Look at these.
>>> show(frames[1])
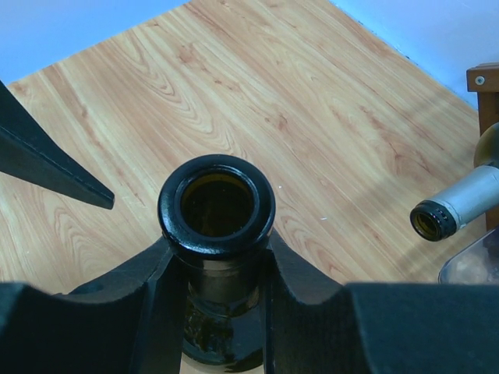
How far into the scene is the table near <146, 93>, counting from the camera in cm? 46.9
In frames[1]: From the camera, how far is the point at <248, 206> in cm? 8.9
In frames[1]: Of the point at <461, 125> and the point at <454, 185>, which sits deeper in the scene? point at <461, 125>
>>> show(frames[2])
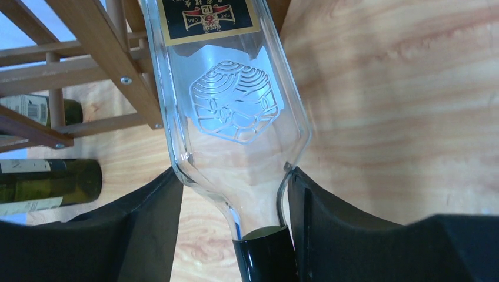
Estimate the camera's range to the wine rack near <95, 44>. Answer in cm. 14.8
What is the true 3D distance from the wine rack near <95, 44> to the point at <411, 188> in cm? 20.6
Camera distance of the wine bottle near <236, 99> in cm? 11.4
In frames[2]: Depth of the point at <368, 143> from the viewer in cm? 16.4
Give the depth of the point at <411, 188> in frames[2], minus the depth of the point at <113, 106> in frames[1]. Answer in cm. -30.7
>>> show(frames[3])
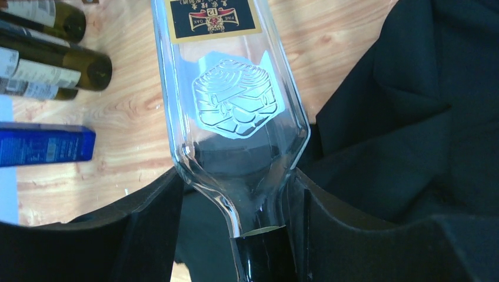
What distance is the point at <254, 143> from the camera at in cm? 11.2
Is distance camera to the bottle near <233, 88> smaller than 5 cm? Nope
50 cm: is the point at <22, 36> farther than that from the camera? Nope
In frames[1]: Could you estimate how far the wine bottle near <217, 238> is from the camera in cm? 7.8
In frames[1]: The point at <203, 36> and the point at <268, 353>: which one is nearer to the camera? point at <268, 353>
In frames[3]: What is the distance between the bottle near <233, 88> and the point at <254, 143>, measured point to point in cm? 2.7
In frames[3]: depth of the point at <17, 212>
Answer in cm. 66.9
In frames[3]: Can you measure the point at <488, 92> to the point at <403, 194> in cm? 9.8
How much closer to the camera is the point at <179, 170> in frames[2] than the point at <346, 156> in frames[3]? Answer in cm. 7.7
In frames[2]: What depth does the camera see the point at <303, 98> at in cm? 19.3
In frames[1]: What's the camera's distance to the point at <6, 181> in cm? 39.6
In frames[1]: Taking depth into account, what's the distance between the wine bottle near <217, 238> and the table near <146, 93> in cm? 43.9
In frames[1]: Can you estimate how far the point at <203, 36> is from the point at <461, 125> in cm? 40.3
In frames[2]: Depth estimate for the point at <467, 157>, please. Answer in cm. 13.3
